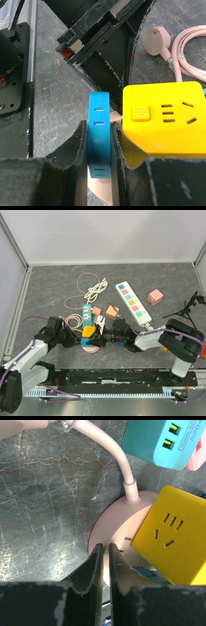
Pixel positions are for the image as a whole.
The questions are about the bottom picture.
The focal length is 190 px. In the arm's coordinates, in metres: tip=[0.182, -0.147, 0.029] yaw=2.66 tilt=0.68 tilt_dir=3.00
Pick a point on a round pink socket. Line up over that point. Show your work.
Round pink socket: pixel (108, 527)
Going straight down, the gripper lands at: (92, 534)
Error right in the picture ≈ 0.008 m
Error up in the picture ≈ 0.012 m
Picture right, in the arm's axes = (cos(yaw), sin(yaw)) = (cos(2.66), sin(2.66)) = (-0.886, 0.463)
Picture up, in the arm's axes = (-sin(yaw), cos(yaw)) = (-0.463, -0.886)
Move = error right · picture right + error up · picture up = 0.008 · (-0.886, 0.463) + 0.012 · (-0.463, -0.886) = (-0.013, -0.007) m
Target = tip + move = (0.182, -0.147) + (-0.013, -0.007) = (0.169, -0.154) m
Length of the move = √((-0.013)² + (-0.007)²) = 0.015 m
Lined up before the move (within 0.02 m)? 0.015 < 0.02, so yes
